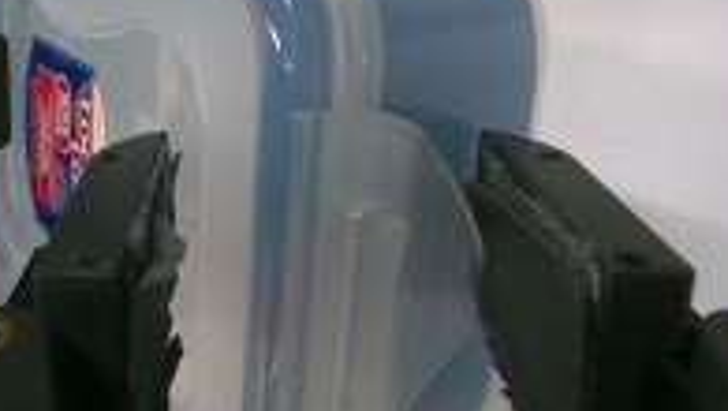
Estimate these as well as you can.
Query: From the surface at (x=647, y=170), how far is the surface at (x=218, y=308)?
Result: 100 mm.
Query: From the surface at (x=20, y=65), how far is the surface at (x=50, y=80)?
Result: 18 mm.
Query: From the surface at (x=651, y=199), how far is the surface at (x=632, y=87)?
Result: 24 mm.
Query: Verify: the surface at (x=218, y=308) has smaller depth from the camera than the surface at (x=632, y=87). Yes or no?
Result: Yes.
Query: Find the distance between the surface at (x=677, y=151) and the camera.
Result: 157 mm.
